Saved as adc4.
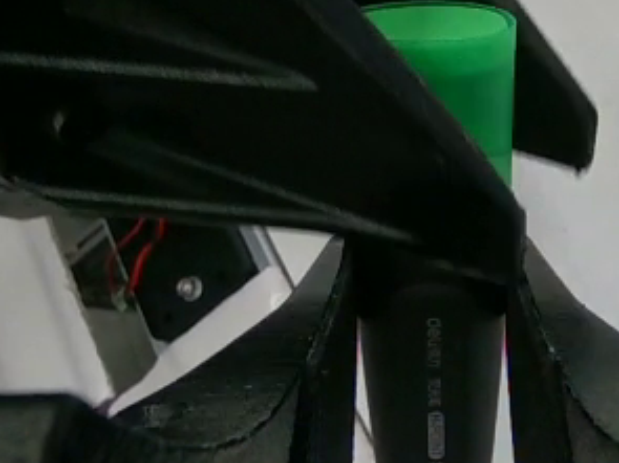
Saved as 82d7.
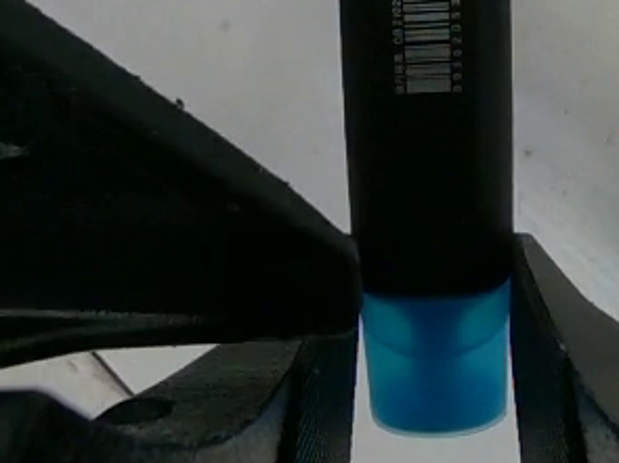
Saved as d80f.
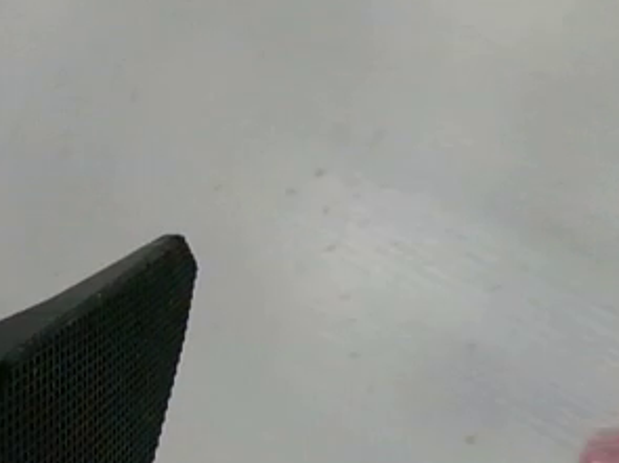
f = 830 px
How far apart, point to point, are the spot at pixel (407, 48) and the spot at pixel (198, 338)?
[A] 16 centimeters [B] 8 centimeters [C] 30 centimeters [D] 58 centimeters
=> A
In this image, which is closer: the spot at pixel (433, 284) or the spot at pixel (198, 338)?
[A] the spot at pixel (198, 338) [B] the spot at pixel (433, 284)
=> B
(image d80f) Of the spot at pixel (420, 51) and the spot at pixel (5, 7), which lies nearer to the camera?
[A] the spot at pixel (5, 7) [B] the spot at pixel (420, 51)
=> B
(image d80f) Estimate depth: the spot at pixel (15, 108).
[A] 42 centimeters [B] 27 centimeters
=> A
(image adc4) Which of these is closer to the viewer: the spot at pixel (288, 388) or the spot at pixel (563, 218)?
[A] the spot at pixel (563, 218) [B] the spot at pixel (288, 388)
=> B
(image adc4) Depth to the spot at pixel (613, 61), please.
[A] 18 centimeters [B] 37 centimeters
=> B
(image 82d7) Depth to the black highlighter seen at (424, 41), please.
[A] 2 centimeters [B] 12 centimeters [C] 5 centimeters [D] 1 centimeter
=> B
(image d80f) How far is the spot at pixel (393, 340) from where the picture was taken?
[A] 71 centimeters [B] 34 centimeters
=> B
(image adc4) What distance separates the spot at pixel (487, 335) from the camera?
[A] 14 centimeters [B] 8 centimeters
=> A
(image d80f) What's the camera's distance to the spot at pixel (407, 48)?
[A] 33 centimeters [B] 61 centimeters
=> A
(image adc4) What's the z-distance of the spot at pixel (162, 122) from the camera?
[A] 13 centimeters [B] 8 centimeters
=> A
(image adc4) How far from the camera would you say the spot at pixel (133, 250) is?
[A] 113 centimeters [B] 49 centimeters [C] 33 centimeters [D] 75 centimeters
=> B
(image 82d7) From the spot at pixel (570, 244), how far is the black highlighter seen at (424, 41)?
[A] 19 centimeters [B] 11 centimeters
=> A
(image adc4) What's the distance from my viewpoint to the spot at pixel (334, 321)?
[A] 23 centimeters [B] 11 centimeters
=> B
